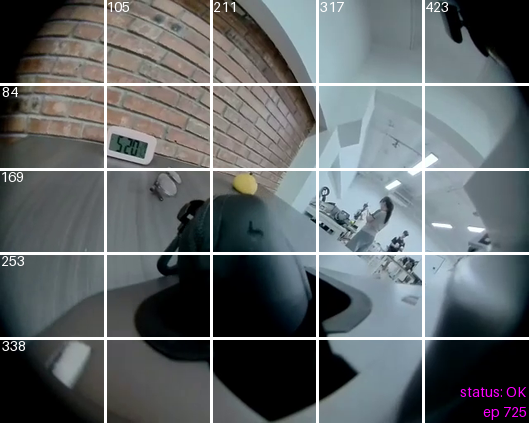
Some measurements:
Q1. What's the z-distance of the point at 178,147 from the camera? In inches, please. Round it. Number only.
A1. 16

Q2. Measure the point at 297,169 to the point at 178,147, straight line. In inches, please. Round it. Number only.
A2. 34

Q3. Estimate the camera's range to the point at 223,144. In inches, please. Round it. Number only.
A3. 21

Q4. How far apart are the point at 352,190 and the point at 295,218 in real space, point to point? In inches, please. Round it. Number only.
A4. 212

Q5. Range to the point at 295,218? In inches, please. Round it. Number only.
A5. 22

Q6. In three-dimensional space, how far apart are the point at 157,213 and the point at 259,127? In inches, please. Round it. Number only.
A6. 26

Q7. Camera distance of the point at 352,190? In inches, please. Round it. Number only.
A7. 176

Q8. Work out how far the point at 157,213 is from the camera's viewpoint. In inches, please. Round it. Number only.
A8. 6

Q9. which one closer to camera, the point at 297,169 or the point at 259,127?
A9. point at 259,127

